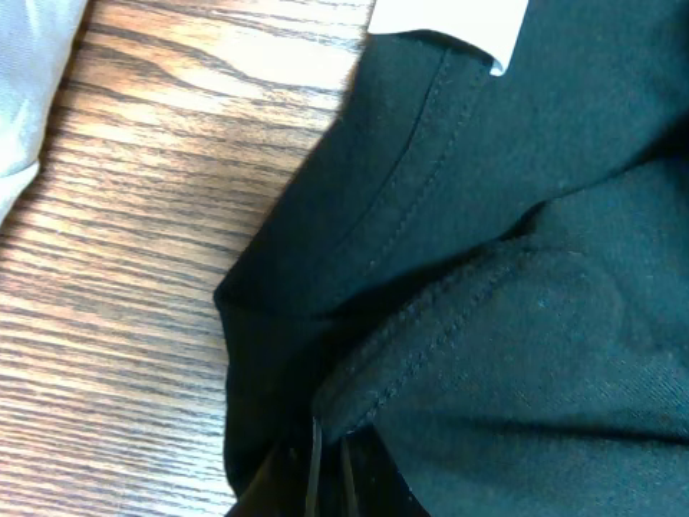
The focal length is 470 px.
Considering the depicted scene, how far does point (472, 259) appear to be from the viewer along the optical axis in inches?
4.64

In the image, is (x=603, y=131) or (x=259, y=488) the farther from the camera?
(x=603, y=131)

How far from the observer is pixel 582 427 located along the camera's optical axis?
0.120 meters

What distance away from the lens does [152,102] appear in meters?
0.116

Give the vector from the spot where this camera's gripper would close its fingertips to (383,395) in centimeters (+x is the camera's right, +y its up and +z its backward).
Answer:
(1.3, 0.0, -2.1)

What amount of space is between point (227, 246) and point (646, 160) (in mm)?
108

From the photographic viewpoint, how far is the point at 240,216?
0.389 feet

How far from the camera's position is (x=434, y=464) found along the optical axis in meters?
0.119

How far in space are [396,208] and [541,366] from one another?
0.176ft

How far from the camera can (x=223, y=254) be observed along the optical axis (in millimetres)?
119

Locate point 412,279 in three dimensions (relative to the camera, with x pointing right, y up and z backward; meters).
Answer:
(0.017, -0.005, -0.119)

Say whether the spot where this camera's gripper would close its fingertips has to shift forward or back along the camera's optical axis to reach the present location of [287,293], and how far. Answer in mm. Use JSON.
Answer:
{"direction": "forward", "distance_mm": 22}

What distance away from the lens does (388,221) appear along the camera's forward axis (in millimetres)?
116

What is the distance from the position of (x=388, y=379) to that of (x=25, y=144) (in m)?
0.100

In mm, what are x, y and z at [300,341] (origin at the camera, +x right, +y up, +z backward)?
(-11, -21, -118)

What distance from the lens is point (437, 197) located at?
11.6 cm

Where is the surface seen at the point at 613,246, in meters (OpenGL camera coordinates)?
(0.067, 0.003, -0.117)

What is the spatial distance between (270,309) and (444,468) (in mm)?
60

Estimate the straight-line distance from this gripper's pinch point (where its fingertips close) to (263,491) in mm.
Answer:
37

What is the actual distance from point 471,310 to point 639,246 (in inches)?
1.76

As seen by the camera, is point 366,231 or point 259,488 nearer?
point 259,488

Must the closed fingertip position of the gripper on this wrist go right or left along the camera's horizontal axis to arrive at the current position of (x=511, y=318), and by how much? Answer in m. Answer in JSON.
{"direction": "right", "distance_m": 0.045}

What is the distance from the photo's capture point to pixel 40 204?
118mm
